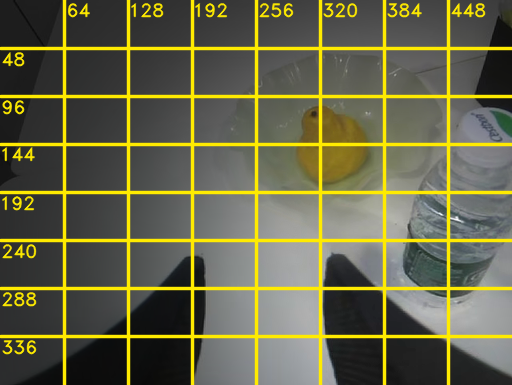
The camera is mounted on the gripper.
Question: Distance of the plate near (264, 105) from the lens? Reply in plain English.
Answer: It's roughly 47.8 cm from the lens.

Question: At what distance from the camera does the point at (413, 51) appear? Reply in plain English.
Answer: About 55.6 cm from the camera.

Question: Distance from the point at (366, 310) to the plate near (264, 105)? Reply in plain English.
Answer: Around 41.0 cm, point to point.

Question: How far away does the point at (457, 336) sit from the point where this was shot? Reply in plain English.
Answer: About 31.4 cm from the camera.

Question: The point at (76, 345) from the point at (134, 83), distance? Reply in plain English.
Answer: 40.0 cm or so.

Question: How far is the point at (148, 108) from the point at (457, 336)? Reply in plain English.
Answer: Straight line: 47.3 cm.

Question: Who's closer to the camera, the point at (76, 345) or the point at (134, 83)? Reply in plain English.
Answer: The point at (76, 345) is closer.

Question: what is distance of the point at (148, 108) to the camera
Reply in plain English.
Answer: 57.9 cm from the camera.

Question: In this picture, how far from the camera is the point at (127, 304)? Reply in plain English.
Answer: 38.2 cm from the camera.

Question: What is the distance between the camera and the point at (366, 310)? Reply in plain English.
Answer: Approximately 8.6 cm.

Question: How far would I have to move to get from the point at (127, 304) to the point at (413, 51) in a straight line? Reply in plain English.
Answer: Just about 48.8 cm.

